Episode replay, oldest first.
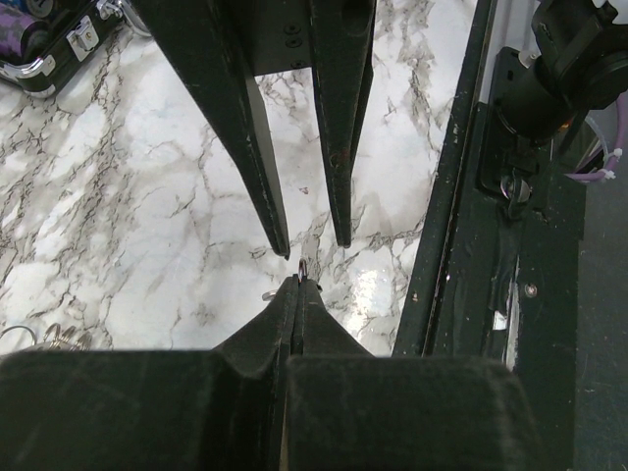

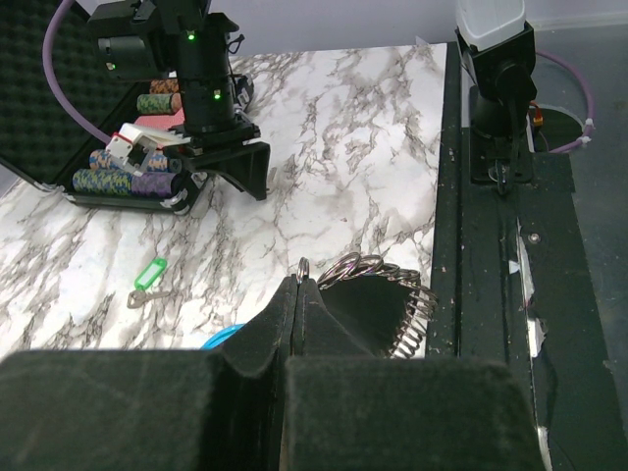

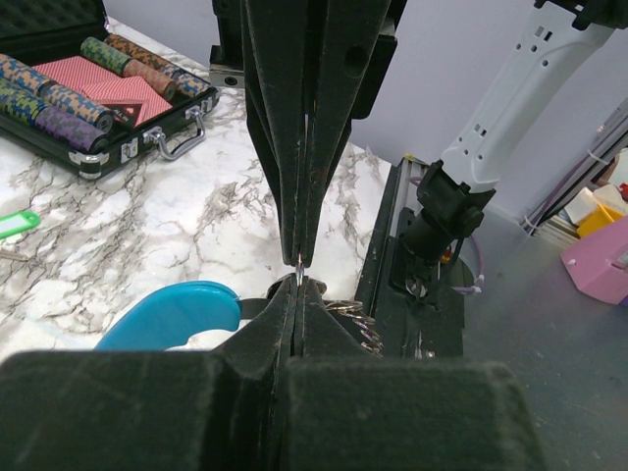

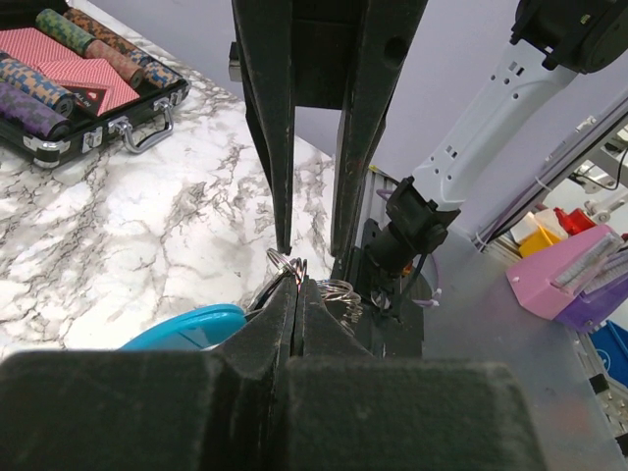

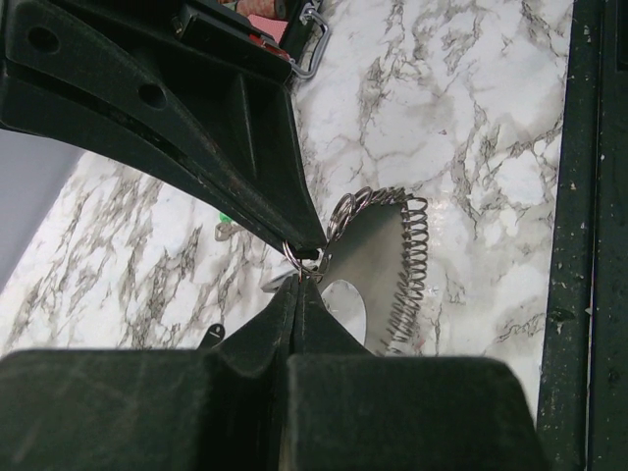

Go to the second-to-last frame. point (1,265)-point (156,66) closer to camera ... point (1,265)
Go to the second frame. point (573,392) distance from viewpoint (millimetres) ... 320
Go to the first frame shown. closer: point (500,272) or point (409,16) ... point (500,272)
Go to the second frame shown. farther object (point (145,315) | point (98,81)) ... point (98,81)
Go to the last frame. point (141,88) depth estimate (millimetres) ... 128
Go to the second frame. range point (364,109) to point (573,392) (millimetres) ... 458
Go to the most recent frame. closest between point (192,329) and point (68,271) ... point (192,329)
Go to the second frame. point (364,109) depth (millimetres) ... 602
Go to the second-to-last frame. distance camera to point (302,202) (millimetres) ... 607
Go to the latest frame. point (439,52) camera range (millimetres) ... 449
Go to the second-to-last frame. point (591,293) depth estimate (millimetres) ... 761
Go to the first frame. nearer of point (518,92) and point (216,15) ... point (216,15)
